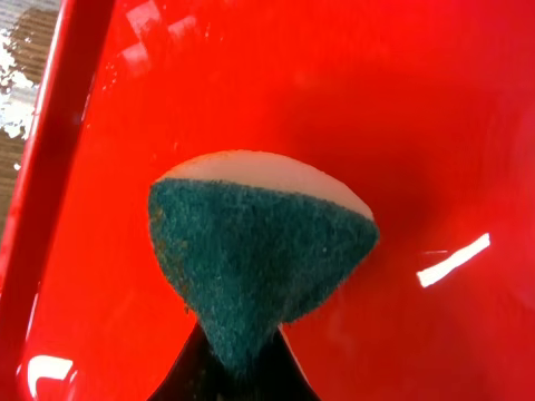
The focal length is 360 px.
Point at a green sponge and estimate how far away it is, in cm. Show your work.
Location: (261, 248)
Opposite edges: (182, 178), (312, 309)
Size in pixels = sqrt((312 - 182)^2 + (309 - 178)^2) = 185 px
Physical size ≈ 3.9 cm
Depth = focal length * physical size / size in pixels = 360 * 3.9 / 185 = 7.6 cm
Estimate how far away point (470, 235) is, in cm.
17.6
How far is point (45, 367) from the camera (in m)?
0.159
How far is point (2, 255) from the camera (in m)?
0.137
